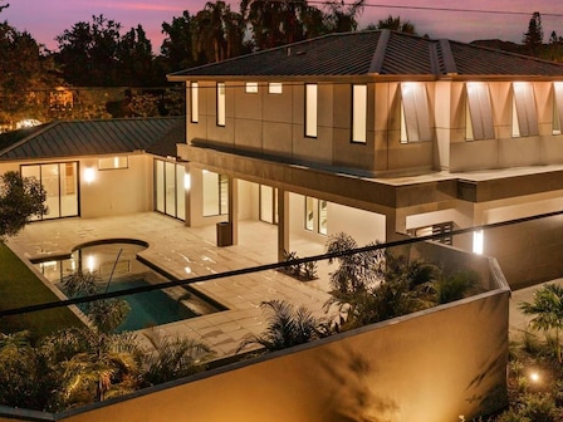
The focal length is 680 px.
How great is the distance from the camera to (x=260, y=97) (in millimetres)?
19119

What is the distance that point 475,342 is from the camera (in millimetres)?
9814

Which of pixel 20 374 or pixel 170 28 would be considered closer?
pixel 20 374

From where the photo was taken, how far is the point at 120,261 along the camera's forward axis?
65.7ft

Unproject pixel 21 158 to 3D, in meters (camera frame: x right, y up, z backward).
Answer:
(-8.77, 1.76, -23.22)

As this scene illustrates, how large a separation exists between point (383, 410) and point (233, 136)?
520 inches

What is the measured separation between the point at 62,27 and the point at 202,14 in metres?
22.8

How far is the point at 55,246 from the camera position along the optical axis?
2107cm

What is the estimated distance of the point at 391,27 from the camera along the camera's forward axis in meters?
31.9

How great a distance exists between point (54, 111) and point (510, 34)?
3274 cm

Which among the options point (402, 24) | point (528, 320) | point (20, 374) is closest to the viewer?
point (20, 374)

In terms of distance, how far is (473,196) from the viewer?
48.4 ft

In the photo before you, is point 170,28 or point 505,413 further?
point 170,28

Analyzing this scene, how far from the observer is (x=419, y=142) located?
15936 mm

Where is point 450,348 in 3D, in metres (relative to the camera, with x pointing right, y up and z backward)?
(2.36, -1.93, -9.50)

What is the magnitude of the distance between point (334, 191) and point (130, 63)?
118ft

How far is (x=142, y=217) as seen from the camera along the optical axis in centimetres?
2525

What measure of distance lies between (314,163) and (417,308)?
7.78 metres

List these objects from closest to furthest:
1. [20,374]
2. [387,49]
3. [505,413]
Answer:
1. [20,374]
2. [505,413]
3. [387,49]

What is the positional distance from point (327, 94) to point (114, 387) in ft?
33.9

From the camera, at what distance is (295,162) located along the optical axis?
17893 mm

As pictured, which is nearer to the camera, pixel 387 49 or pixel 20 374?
pixel 20 374

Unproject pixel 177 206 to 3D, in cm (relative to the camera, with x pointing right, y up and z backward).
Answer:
(-377, 16, -2487)
